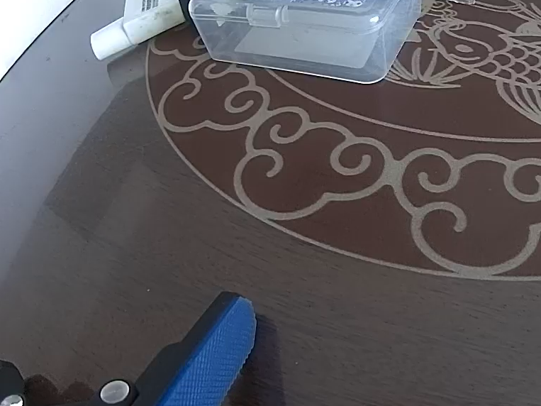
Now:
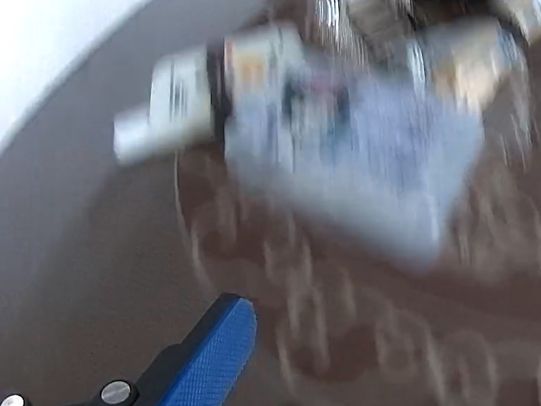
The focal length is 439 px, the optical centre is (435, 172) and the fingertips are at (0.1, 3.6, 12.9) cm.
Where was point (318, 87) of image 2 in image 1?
out of view
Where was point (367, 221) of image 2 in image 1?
[320, 52]
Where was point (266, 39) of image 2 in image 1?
out of view
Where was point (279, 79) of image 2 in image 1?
out of view
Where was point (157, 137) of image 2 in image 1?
[130, 29]
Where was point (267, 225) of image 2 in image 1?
[229, 80]
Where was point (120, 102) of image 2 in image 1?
[97, 28]
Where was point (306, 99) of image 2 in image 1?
out of view
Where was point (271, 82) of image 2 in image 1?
out of view
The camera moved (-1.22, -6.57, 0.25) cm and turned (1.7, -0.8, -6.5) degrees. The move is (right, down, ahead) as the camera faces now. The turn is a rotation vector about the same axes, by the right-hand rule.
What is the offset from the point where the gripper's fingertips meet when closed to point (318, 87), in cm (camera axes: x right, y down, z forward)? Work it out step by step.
Match in image 1: out of view, so can't triangulate
Depth by eye ≈ 17.1 cm
Right of the camera ≈ -4.8 cm
Down from the camera ≈ -3.4 cm
From the fingertips = (right, down, depth) - fingertips = (-4.8, -3.4, 17.1) - (0.1, 3.6, 12.9) = (-4.9, -7.0, 4.2) cm
Between the fingers? no
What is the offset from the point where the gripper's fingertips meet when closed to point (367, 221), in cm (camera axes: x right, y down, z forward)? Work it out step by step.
Match in image 1: (320, 52)
Lens distortion: small
Without the rotation = (320, 52) rotated by (-1.7, 0.8, 6.5) degrees = (341, 55)
Parallax in y = 55 - 221 = -166 px
Pixels from centre = 55 - 172 = -117 px
Depth = (focal length × move down - pixels from centre × move ahead) / parallax = (439 × (-6.57) - (-117) × 0.25) / (-166) = (-2884.23 - (-29.25)) / (-166) = -2854.98 / (-166) = 17.2 cm
Right of the camera = (x - centre x) × depth / focal length = (367 - 435) × 17.2 / 439 = -2.7 cm
Down from the camera = (y - centre y) × depth / focal length = (221 - 172) × 17.2 / 439 = 1.9 cm
From the fingertips = (right, down, depth) - fingertips = (-2.7, 1.9, 17.2) - (0.1, 3.6, 12.9) = (-2.8, -1.7, 4.3) cm
Between the fingers? no
